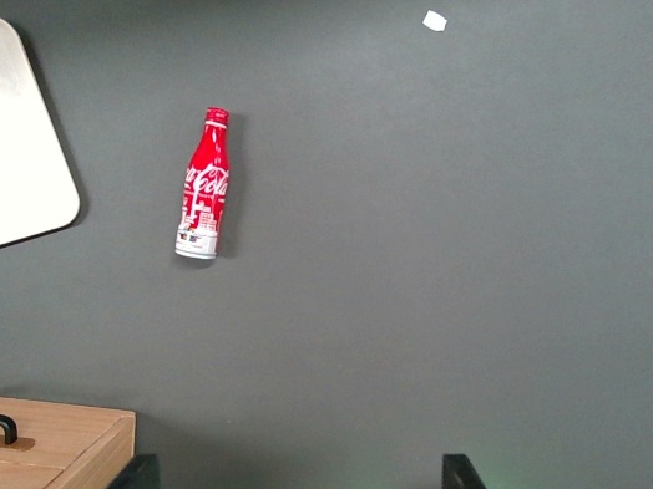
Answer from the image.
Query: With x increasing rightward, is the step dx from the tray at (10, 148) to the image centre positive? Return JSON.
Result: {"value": "yes"}
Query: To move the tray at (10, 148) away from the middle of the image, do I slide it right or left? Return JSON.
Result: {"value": "left"}
